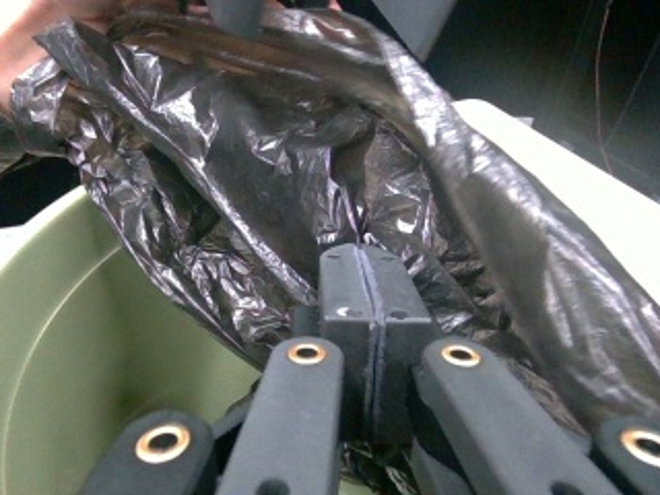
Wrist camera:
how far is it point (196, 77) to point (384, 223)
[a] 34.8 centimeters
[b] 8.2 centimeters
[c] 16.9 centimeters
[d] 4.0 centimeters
[b] 8.2 centimeters
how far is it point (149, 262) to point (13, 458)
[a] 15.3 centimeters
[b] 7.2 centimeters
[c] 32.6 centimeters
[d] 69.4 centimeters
[b] 7.2 centimeters
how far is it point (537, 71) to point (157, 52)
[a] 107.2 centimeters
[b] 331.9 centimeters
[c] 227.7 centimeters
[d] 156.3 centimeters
[d] 156.3 centimeters
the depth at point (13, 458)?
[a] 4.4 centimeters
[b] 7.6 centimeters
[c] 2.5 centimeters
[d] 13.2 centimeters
[d] 13.2 centimeters
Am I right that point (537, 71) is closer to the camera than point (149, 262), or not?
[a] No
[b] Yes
[a] No
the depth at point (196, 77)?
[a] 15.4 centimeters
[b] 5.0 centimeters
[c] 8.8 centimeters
[a] 15.4 centimeters
